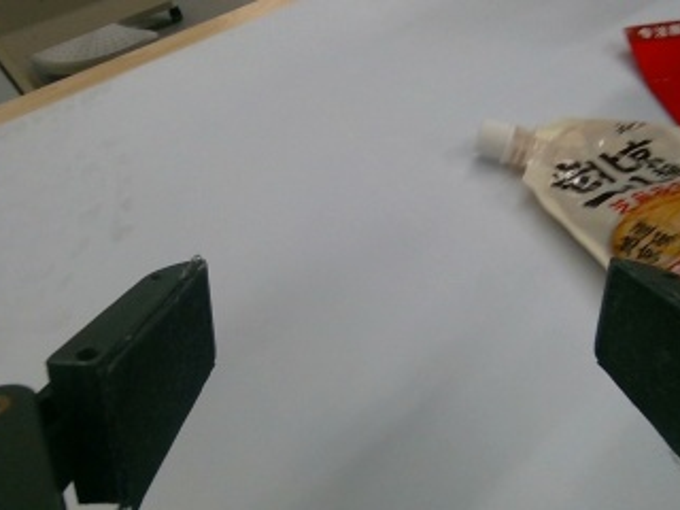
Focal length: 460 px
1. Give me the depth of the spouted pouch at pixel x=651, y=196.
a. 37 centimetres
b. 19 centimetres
b
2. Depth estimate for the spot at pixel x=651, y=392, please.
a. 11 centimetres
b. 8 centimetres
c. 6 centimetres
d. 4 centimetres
b
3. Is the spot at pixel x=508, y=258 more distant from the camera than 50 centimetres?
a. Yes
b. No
b
